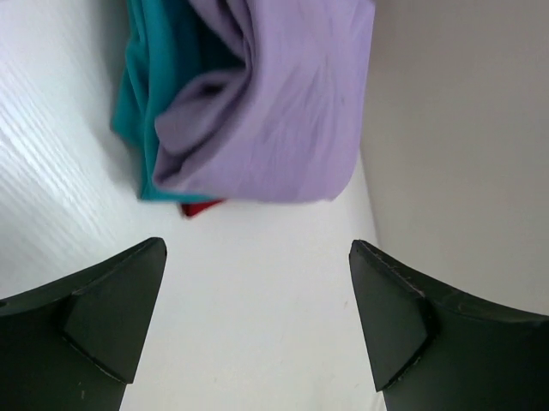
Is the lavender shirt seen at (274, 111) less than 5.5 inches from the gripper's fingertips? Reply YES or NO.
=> YES
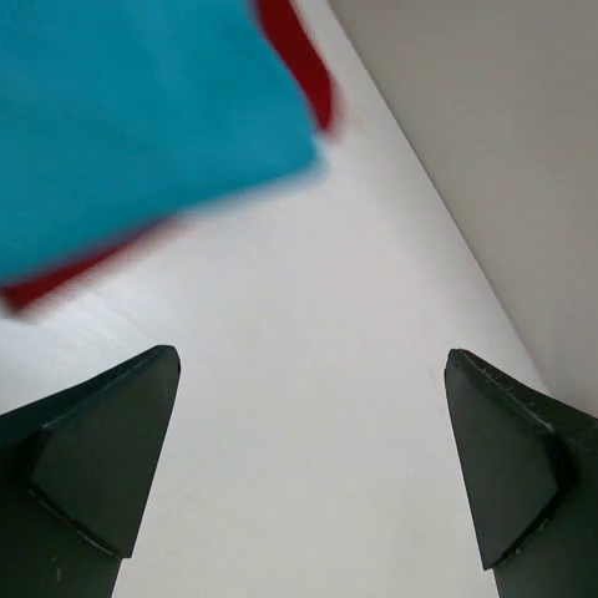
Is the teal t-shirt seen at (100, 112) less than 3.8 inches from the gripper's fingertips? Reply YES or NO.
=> NO
